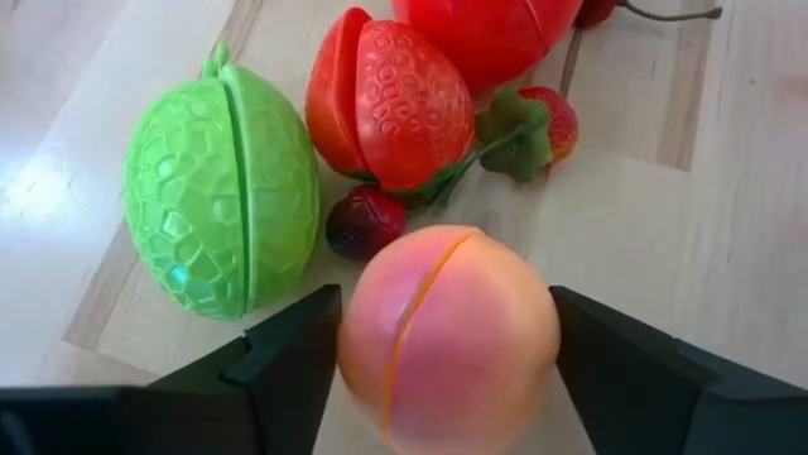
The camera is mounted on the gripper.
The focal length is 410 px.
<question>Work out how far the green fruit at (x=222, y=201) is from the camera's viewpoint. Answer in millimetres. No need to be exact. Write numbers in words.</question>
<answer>ninety-three millimetres</answer>
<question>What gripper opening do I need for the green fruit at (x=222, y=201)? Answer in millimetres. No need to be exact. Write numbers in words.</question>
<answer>fifty-three millimetres</answer>
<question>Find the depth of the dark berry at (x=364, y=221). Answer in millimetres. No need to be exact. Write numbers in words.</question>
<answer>one hundred eleven millimetres</answer>
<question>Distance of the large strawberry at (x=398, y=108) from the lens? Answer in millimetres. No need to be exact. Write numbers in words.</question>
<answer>one hundred three millimetres</answer>
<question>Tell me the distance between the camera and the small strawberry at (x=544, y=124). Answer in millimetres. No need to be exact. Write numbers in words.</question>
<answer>one hundred eighteen millimetres</answer>
